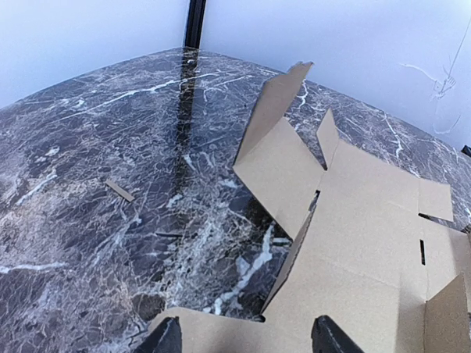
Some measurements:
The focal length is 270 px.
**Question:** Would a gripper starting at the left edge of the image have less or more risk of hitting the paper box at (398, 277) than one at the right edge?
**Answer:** less

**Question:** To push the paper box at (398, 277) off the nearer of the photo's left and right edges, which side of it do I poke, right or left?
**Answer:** left

